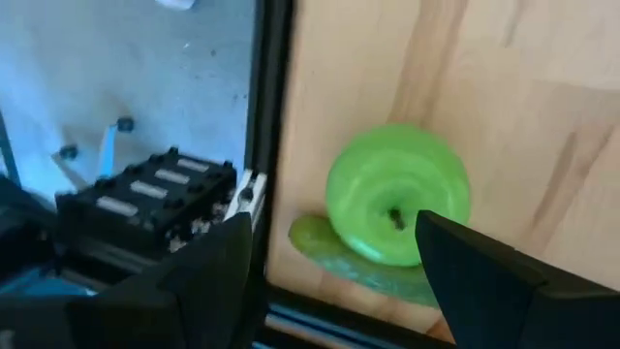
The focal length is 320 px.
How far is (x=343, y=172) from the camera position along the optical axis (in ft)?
0.54

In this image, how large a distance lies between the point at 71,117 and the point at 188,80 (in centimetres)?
61.5

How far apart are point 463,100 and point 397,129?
0.165ft

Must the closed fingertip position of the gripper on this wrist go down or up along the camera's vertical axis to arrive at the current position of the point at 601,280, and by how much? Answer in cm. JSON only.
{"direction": "down", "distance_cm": 5.0}

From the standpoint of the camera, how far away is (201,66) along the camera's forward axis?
101.0 cm

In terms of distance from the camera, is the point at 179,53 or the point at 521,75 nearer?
the point at 521,75

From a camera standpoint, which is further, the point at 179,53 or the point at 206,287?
the point at 179,53

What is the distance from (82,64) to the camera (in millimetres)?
1150

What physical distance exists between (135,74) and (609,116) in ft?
4.11

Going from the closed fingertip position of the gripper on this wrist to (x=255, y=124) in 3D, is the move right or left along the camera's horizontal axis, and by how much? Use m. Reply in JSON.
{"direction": "left", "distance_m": 0.048}

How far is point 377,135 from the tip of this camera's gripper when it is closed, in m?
0.07

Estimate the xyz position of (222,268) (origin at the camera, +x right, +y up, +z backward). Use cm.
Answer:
(-2.1, -2.3, -7.7)

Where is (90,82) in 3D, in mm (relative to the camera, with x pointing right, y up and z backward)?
(-824, 340, -1172)

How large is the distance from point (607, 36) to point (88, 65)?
1419 millimetres

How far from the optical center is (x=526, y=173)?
7.29 inches

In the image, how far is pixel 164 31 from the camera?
1005 millimetres

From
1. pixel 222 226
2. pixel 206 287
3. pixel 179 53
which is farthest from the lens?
pixel 179 53

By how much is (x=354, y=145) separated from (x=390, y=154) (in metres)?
0.02

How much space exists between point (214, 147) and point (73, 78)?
2.086 feet

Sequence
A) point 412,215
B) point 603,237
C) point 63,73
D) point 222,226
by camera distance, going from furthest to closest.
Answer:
1. point 63,73
2. point 603,237
3. point 412,215
4. point 222,226

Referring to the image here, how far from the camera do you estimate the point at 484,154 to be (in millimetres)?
188

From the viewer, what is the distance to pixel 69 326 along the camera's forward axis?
36 mm

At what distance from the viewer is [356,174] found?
0.16 meters

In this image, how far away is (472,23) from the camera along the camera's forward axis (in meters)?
0.17

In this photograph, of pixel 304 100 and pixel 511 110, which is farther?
pixel 304 100

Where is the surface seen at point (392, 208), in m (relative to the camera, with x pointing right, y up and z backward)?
(0.043, -0.019, -0.160)

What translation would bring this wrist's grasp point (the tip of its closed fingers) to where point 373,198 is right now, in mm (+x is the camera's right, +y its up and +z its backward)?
(23, 5, -53)
